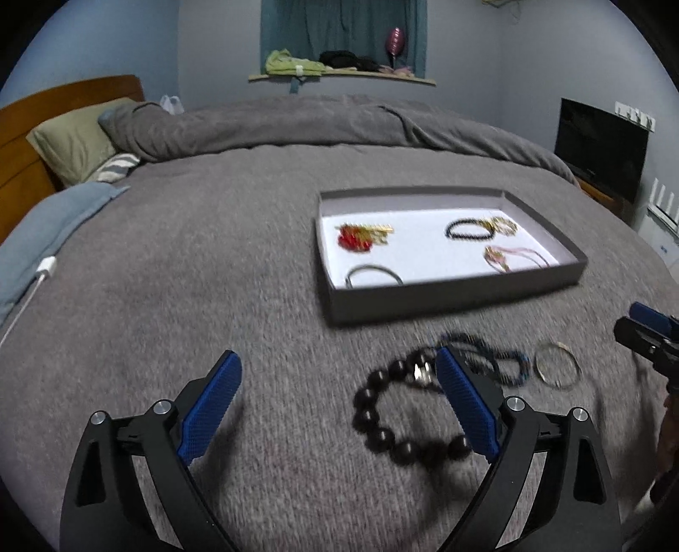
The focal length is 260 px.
* **direct distance the gray blanket at <211, 254>–the surface at <270, 447> (centimetres):** 22
* **the surface at <270, 447> camera depth (centimetres):** 11
* **nearer to lens (the gray blanket at <211, 254> / the surface at <177, 108>):** gray blanket at <211, 254>
* **farther item, the surface at <475, 201> vs the surface at <340, 156>:** surface at <340, 156>
* **shallower of the surface at <428, 290> and the surface at <485, 107>:** surface at <428, 290>
